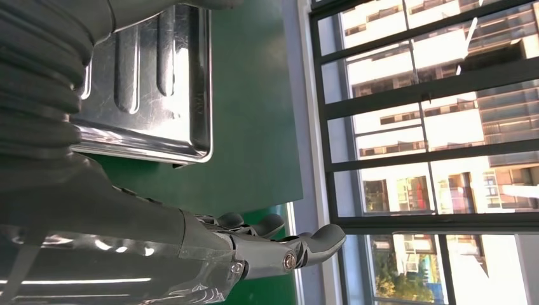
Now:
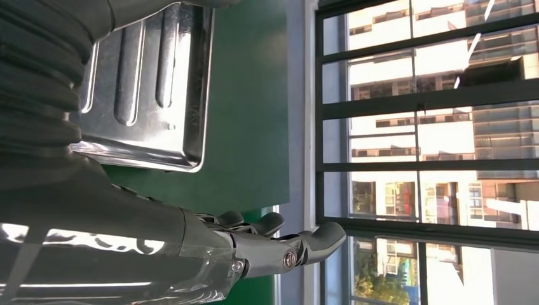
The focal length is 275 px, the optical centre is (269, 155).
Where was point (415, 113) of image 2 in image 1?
[419, 105]
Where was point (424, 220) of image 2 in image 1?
[440, 213]
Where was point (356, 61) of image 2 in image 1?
[354, 60]
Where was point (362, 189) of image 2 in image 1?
[373, 188]
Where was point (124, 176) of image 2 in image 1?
[130, 174]
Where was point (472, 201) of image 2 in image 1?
[488, 190]
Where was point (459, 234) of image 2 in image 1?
[478, 223]
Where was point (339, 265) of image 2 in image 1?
[358, 267]
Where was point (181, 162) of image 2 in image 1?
[189, 152]
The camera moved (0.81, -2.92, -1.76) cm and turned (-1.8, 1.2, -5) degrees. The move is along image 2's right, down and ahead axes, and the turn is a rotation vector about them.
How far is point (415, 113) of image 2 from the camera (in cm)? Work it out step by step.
In image 1: (419, 105)
Lens distortion: small
Corrected for the turn = (419, 105) rotated by (1.8, -1.2, 5) degrees = (417, 110)
Shift in y = 110 - 113 = -3 px, too small to triangulate
Depth by eye ~ 287.2 cm
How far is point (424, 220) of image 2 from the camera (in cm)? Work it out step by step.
In image 1: (440, 213)
Lens distortion: small
Corrected for the turn = (440, 213) rotated by (1.8, -1.2, 5) degrees = (426, 217)
Shift in y = 217 - 220 = -3 px, too small to triangulate
Depth by eye ~ 275.9 cm
